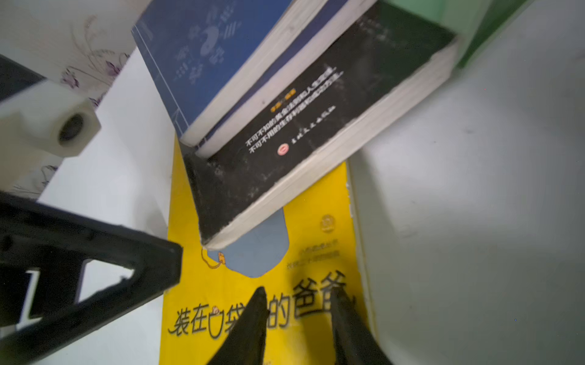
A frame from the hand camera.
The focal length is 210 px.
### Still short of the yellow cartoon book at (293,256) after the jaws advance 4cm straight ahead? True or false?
False.

